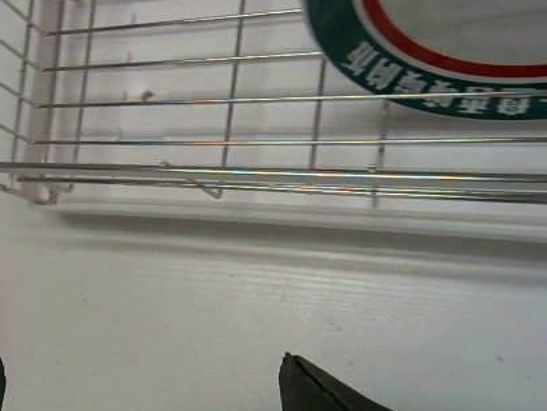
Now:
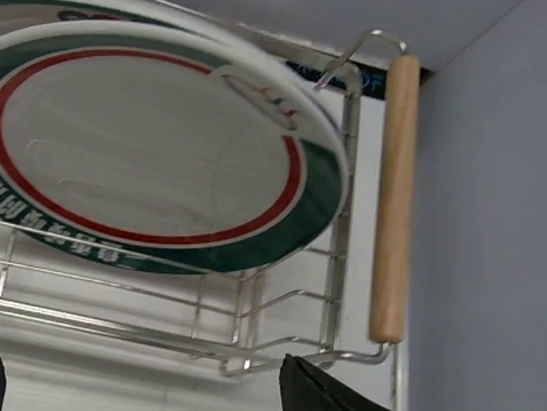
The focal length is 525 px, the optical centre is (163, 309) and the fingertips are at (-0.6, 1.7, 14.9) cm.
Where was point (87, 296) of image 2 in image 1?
[487, 164]
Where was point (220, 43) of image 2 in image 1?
out of view
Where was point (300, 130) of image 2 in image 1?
out of view
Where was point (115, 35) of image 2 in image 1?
out of view
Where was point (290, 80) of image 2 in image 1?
out of view
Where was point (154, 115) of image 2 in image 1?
out of view
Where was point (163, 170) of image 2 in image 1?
out of view
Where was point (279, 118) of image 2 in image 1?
out of view
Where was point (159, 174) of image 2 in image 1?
out of view
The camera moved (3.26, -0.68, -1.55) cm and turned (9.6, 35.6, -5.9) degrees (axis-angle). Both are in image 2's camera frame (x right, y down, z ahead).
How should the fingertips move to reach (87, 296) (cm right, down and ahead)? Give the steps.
Match in image 1: (487, 164)
Lens distortion: too large to triangulate
Depth ≈ 36.6 cm
Right of the camera = (x − centre x) × depth / focal length = (87 − 163) × 36.6 / 525 = -5.3 cm
Down from the camera = (y − centre y) × depth / focal length = (296 − 309) × 36.6 / 525 = -0.9 cm
From the fingertips = (right, down, depth) − fingertips = (-5.3, -0.9, 36.6) − (-0.6, 1.7, 14.9) = (-4.7, -2.6, 21.7) cm
Would closing now pinch that exact spot? no
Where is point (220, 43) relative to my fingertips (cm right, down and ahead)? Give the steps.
Match in image 1: out of view, so can't triangulate
Depth ≈ 17.9 cm
Right of the camera = (x − centre x) × depth / focal length = (220 − 163) × 17.9 / 525 = 1.9 cm
Down from the camera = (y − centre y) × depth / focal length = (43 − 309) × 17.9 / 525 = -9.1 cm
From the fingertips = (right, down, depth) − fingertips = (1.9, -9.1, 17.9) − (-0.6, 1.7, 14.9) = (2.5, -10.8, 3.0) cm
Would closing now pinch that exact spot? no
